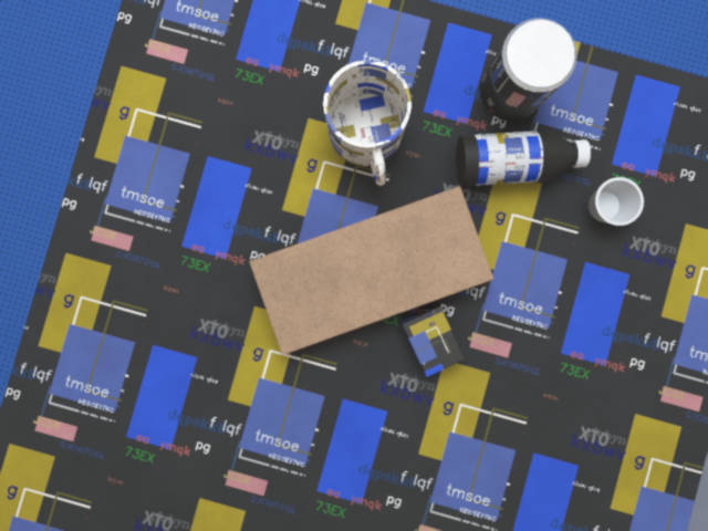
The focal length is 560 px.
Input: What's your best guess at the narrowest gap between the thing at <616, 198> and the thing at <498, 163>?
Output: Approximately 1in
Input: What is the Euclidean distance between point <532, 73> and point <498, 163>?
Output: Approximately 4in
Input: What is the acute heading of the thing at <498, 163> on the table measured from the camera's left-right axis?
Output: Approximately 4 degrees
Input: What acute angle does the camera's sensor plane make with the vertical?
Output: Approximately 88 degrees
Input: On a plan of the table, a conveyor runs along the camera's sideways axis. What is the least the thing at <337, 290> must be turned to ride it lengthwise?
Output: Approximately 20 degrees
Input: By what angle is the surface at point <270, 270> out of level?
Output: Approximately 0 degrees
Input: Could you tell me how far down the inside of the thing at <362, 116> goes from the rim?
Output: Approximately 3in
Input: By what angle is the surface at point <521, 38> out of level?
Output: Approximately 0 degrees
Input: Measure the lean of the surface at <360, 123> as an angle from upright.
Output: Approximately 90 degrees
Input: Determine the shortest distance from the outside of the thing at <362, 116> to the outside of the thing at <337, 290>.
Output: Approximately 1in
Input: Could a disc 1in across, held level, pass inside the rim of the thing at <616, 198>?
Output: Yes
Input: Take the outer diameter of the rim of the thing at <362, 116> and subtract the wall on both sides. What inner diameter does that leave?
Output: Approximately 3in
